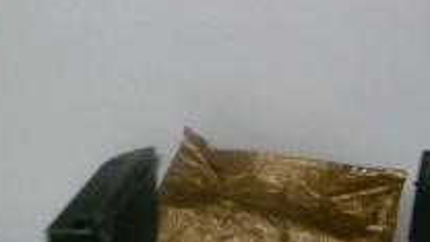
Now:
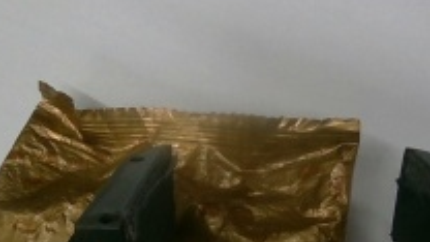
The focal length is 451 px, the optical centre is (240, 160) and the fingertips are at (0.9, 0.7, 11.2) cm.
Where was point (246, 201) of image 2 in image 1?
[324, 218]
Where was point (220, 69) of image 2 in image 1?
[308, 130]
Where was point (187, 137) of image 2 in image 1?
[282, 172]
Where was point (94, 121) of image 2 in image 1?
[219, 157]
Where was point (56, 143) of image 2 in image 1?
[195, 169]
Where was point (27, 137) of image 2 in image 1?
[178, 163]
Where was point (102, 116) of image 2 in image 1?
[225, 154]
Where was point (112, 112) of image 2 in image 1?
[232, 152]
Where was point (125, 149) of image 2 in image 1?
[237, 178]
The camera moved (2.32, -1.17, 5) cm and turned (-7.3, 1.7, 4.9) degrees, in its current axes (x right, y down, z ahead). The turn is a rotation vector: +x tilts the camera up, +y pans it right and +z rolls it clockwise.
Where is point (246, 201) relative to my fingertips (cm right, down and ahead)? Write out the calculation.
In image 1: (324, 218)
Lens distortion: small
Corrected for the turn = (324, 218) rotated by (7.3, -1.7, -4.9) degrees = (312, 153)
Shift in x = 312 − 246 = 66 px
Pixels from centre = 312 − 240 = 72 px
Depth = (focal length × move right − pixels from centre × move ahead) / shift = (451 × 2.32 − 72 × 5) / 66 = (1046.32 − 360) / 66 = 686.32 / 66 = 10.4 cm
Right of the camera = (x − centre x) × depth / focal length = (246 − 240) × 10.4 / 451 = 0.1 cm
Down from the camera = (y − centre y) × depth / focal length = (201 − 160) × 10.4 / 451 = 0.9 cm
From the fingertips = (right, down, depth) − fingertips = (0.1, 0.9, 10.4) − (0.9, 0.7, 11.2) = (-0.8, 0.2, -0.8) cm
Between the fingers? yes
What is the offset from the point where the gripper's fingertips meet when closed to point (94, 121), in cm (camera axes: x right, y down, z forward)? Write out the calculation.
In image 1: (219, 157)
Lens distortion: small
Corrected for the turn = (219, 157) rotated by (7.3, -1.7, -4.9) degrees = (203, 102)
Shift in x = 203 − 94 = 109 px
Pixels from centre = 203 − 240 = -37 px
Depth = (focal length × move right − pixels from centre × move ahead) / shift = (451 × 2.32 − (-37) × 5) / 109 = (1046.32 − (-185)) / 109 = 1231.32 / 109 = 11.3 cm
Right of the camera = (x − centre x) × depth / focal length = (94 − 240) × 11.3 / 451 = -3.7 cm
Down from the camera = (y − centre y) × depth / focal length = (121 − 160) × 11.3 / 451 = -1.0 cm
From the fingertips = (right, down, depth) − fingertips = (-3.7, -1.0, 11.3) − (0.9, 0.7, 11.2) = (-4.6, -1.7, 0.1) cm
Between the fingers? maybe
